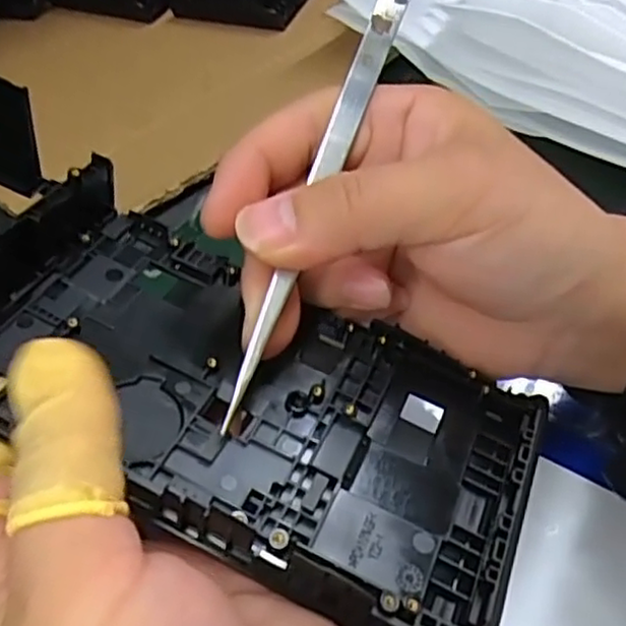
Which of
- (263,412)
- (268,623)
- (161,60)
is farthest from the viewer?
(161,60)

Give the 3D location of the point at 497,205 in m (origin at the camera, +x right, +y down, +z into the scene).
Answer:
(0.043, -0.025, 0.158)

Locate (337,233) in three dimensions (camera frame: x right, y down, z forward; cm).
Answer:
(0.6, -1.9, 16.3)

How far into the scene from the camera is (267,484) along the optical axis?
0.534 feet

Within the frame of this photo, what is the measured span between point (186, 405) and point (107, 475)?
0.046 m

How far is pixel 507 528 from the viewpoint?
6.15 inches

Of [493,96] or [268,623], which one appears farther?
[493,96]

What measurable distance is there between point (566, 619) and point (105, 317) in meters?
0.157

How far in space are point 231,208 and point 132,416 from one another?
2.19 inches

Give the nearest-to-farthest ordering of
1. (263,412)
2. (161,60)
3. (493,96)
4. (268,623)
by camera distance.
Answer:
(268,623) < (263,412) < (493,96) < (161,60)

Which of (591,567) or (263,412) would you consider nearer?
(263,412)

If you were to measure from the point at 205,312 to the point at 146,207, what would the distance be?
0.498 ft

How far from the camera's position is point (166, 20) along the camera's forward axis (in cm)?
46.1

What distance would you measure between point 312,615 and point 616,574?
0.379 feet

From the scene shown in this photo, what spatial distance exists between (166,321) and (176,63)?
0.288 m

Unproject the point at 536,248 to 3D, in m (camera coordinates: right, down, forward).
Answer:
(0.053, -0.015, 0.162)

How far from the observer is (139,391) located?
17.6 cm

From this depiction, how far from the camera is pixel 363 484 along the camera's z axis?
168 mm

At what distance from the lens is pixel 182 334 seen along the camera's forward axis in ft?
0.620

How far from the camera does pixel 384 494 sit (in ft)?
0.550

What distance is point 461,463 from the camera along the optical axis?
0.178m

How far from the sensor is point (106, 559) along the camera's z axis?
0.116 m

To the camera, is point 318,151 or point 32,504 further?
point 318,151
